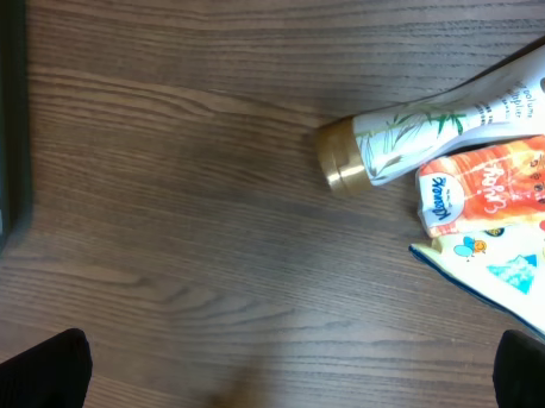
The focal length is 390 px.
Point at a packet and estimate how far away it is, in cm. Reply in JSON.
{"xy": [487, 188], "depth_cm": 23.4}
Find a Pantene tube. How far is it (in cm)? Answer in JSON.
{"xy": [542, 95], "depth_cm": 20.2}
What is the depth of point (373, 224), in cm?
29.3
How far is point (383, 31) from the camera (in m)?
0.253
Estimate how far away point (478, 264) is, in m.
0.250
